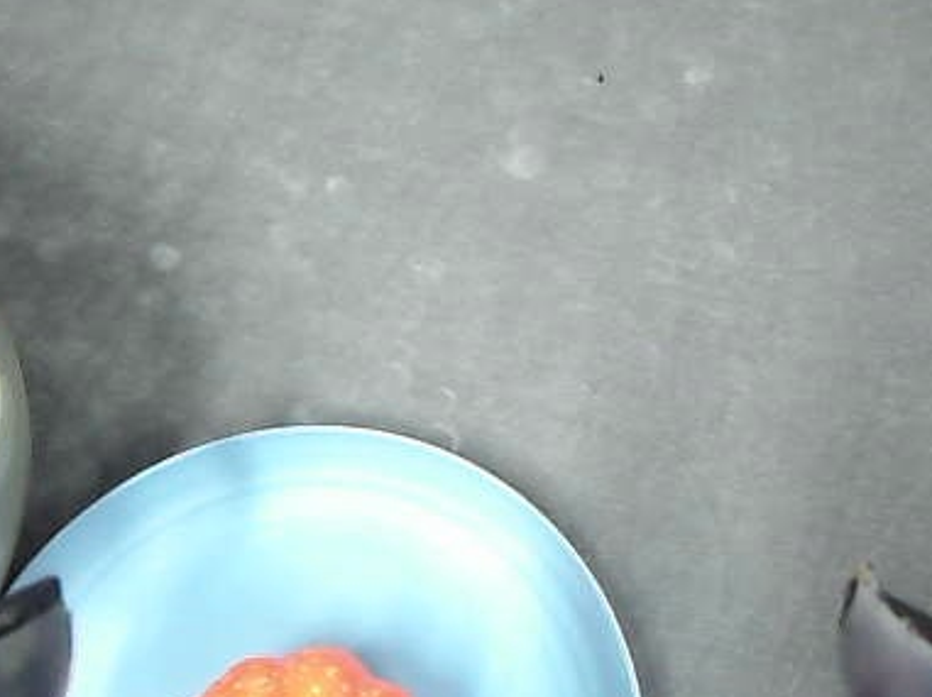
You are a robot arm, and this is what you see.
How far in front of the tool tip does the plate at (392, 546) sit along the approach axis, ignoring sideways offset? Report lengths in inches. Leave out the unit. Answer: 7.9
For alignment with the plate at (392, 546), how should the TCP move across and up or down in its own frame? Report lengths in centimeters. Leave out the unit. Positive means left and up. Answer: 2.1, -10.4
